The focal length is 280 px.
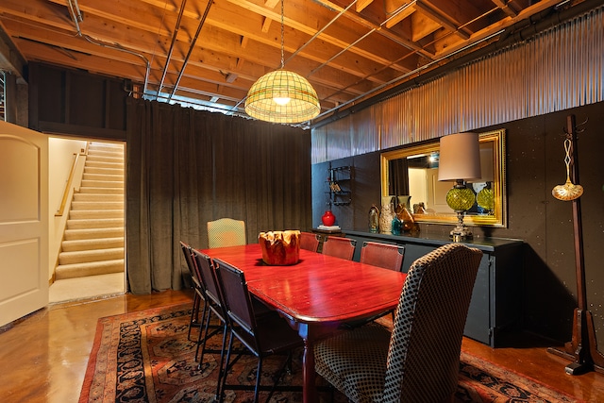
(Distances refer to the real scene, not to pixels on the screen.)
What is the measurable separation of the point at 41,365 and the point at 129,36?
2.88m

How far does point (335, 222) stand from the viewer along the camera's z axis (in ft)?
15.6

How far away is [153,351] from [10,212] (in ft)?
6.98

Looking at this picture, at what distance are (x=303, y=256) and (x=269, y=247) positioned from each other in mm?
491

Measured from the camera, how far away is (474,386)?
1820 millimetres

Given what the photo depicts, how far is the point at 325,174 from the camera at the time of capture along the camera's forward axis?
5.06 metres

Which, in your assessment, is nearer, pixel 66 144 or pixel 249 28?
pixel 249 28

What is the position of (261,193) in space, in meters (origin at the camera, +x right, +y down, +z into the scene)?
(-0.68, -0.14, 4.82)

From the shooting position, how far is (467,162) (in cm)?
252

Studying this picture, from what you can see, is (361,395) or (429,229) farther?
(429,229)

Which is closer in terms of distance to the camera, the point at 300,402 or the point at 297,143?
the point at 300,402

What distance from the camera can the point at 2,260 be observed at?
2.77 m

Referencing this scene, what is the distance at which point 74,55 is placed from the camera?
3.24m

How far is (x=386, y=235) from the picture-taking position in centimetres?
310

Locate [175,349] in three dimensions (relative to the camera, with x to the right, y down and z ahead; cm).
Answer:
(-103, 121, 232)

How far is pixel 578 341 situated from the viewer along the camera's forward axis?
2033 mm

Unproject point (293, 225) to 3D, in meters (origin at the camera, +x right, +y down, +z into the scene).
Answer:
(-0.14, 0.43, 5.13)

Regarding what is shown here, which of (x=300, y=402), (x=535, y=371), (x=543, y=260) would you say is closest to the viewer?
(x=300, y=402)

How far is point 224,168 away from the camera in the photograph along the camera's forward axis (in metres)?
4.45

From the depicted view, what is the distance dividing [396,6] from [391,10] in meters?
0.06

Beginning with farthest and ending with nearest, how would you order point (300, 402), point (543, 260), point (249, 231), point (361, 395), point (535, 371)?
1. point (249, 231)
2. point (543, 260)
3. point (535, 371)
4. point (300, 402)
5. point (361, 395)

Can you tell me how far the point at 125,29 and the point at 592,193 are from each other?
423cm

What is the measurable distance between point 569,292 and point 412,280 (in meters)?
2.25
